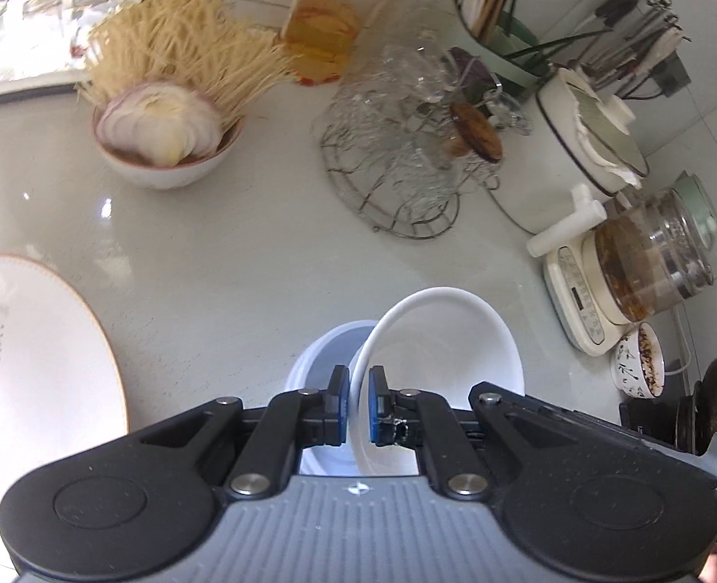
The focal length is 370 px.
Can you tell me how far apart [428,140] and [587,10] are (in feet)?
1.405

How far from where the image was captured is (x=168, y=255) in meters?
0.247

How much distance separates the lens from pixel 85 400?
173mm

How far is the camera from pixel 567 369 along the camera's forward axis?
0.407m

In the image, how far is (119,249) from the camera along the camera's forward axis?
23.0 centimetres

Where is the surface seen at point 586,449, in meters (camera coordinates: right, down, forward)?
(0.049, 0.034, 0.063)

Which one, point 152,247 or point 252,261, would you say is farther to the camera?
point 252,261

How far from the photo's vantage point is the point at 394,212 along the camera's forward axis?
1.162ft

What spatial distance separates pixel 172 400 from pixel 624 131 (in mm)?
534

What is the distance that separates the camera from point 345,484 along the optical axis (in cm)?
6.0

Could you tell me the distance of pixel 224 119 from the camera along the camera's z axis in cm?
22.6

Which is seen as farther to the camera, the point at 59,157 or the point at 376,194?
the point at 376,194

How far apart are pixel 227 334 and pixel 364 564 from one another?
22.8cm

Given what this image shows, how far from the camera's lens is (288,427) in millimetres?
83

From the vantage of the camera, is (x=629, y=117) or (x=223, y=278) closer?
(x=223, y=278)

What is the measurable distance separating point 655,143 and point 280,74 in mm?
1004

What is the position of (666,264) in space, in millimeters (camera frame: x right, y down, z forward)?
(384, -33, 338)

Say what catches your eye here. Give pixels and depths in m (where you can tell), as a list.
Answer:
- bluish bowl (322,353): 0.211 m
- white bowl (439,353): 0.195 m
- wire glass rack (400,176)
- kettle (651,270): 0.358 m
- decorated plate (31,353)
